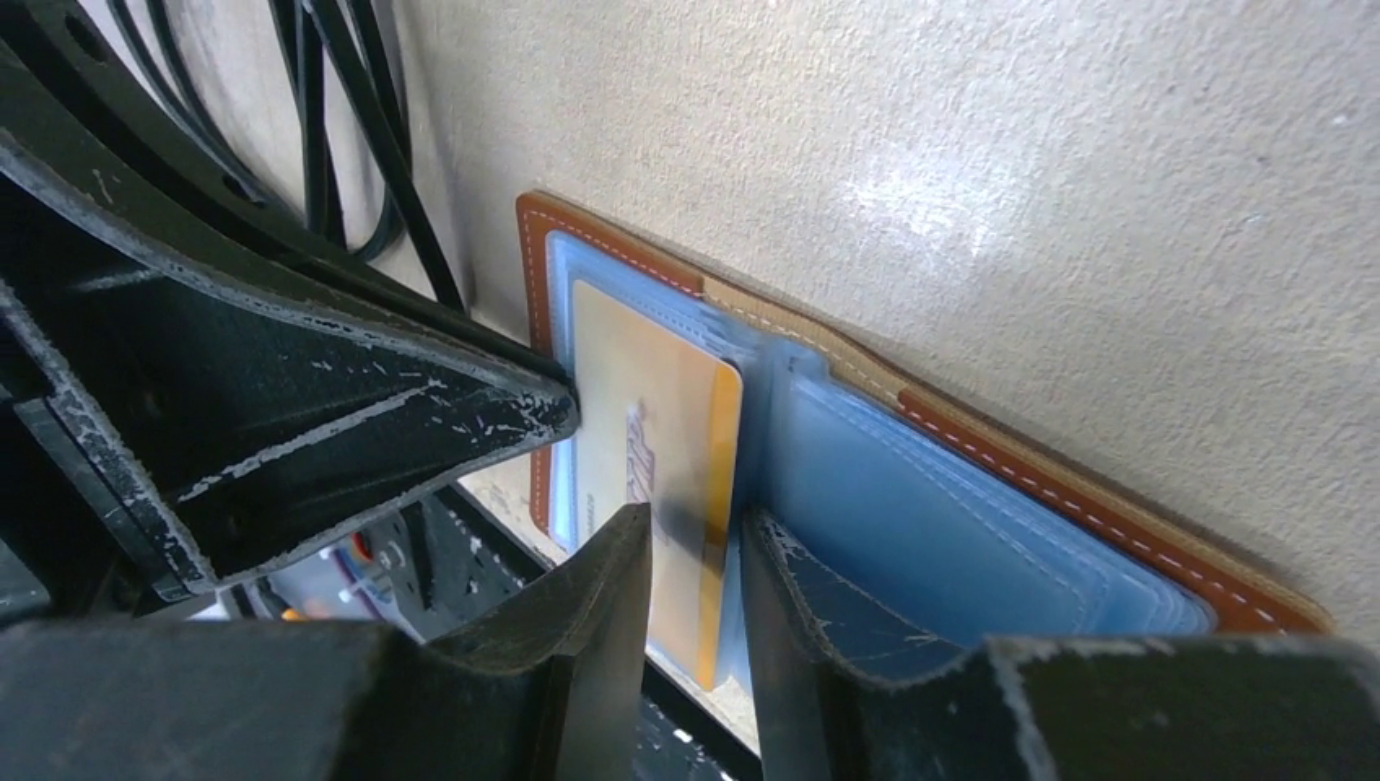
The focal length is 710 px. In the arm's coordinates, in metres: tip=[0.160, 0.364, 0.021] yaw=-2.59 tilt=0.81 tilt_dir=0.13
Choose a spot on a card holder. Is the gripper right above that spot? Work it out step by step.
Card holder: pixel (990, 541)
Spot straight below the gripper: (706, 516)
Gap right in the image ≈ 0.056 m
Gap up in the image ≈ 0.024 m (measured parallel to the ground, though from here the point appears below the landing spot)
Image right, in the arm's axes = (cos(yaw), sin(yaw)) = (cos(-2.59), sin(-2.59)) = (-0.852, -0.524)
Image up, in the arm's axes = (-sin(yaw), cos(yaw)) = (0.524, -0.852)
Move = gap right * image right + gap up * image up = 0.056 * (-0.852, -0.524) + 0.024 * (0.524, -0.852) = (-0.035, -0.050) m
Target = tip + move = (0.160, 0.364) + (-0.035, -0.050) = (0.125, 0.314) m
Length of the move = sqrt((-0.035)^2 + (-0.050)^2) = 0.061 m
Lined up (within 0.02 m)? 0.061 >= 0.02, so no
